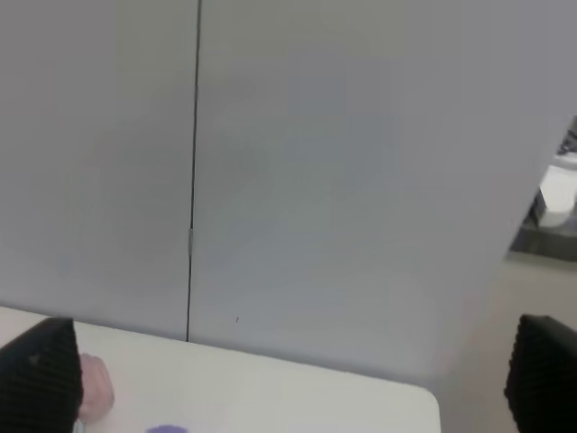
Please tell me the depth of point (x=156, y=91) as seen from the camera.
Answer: 57 cm.
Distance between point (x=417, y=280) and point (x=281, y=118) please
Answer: 27 cm.
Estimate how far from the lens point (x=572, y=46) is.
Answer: 47 cm.
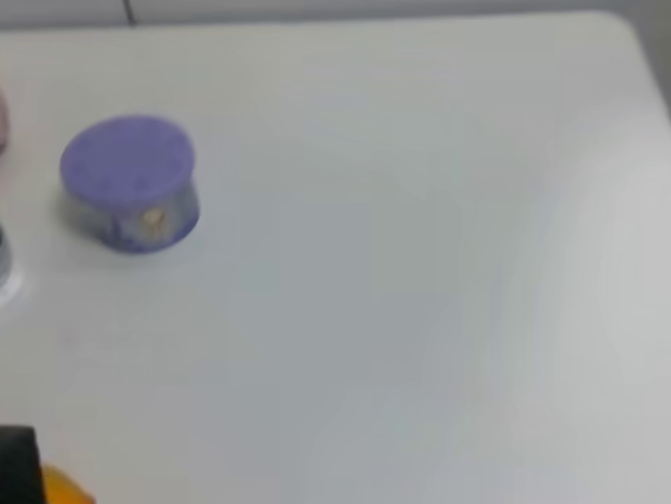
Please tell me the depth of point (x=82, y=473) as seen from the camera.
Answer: 44 cm.
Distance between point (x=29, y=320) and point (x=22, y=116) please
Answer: 21 cm.
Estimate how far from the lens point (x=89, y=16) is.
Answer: 71 cm.
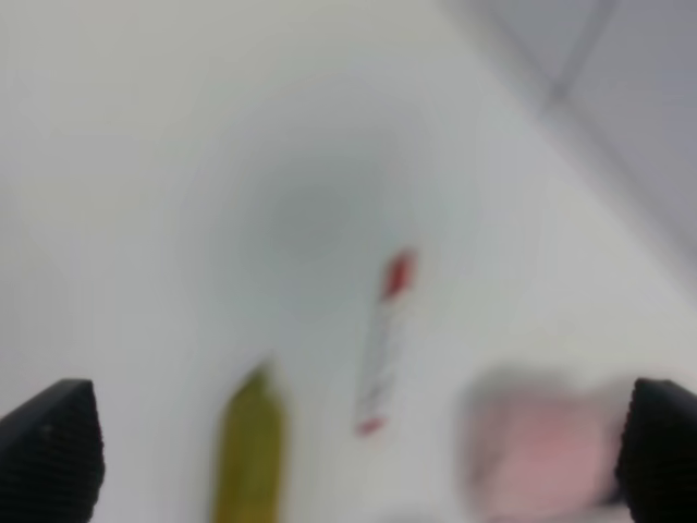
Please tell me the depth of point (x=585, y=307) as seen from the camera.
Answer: 50 cm.
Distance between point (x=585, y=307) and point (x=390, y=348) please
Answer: 15 cm.
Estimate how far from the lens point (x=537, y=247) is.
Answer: 51 cm.
